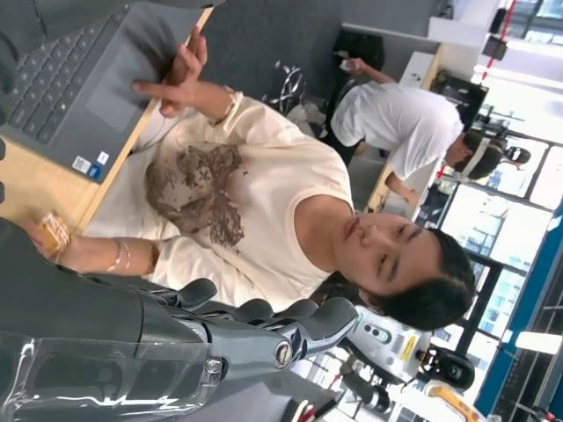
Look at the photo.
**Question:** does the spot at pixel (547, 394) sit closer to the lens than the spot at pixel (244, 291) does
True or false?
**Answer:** false

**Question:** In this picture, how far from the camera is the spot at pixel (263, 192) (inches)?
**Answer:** About 32.0 in.

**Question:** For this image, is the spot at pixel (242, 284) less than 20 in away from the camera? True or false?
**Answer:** false

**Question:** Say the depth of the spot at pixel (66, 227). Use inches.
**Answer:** The spot at pixel (66, 227) sits about 20.4 in away.

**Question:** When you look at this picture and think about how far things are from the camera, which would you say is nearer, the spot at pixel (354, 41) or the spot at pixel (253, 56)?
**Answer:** It's the spot at pixel (253, 56).

